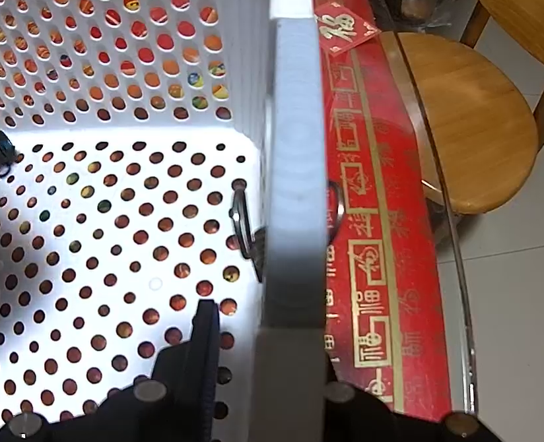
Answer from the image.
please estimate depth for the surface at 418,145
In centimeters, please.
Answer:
It's roughly 23.3 cm from the lens.
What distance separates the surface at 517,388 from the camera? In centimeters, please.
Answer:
Its depth is about 85.6 cm.
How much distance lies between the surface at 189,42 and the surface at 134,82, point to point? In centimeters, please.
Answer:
Just about 4.1 cm.
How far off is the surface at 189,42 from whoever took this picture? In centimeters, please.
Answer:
16.8 cm, roughly.
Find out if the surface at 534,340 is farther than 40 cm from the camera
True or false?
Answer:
true
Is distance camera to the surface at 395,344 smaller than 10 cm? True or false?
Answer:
false
